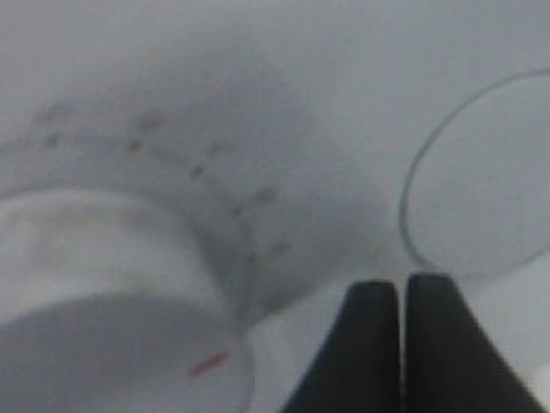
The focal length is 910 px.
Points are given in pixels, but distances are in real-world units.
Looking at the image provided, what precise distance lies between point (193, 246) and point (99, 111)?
0.018 m

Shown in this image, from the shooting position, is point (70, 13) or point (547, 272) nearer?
point (70, 13)

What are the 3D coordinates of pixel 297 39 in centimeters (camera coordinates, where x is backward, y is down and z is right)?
(-9.5, -1.7, 0.2)

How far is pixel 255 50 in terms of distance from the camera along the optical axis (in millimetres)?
94

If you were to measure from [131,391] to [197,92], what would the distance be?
0.100ft

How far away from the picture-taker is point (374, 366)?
0.095 meters

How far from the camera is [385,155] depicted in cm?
10.8

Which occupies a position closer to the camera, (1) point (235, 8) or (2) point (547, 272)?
(1) point (235, 8)

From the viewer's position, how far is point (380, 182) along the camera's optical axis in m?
0.111

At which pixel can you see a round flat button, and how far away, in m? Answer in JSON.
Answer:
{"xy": [508, 175], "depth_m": 0.118}

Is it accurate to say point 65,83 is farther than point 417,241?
No

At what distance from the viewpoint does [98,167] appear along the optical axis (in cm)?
9.6

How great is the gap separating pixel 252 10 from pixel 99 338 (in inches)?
1.37

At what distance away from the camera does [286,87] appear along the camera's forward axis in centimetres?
9.8

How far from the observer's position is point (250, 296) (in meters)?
0.115

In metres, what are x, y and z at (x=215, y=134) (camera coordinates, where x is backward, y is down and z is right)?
(-0.098, -0.008, -0.006)

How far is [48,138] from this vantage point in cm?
9.2

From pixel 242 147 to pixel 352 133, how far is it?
0.043ft
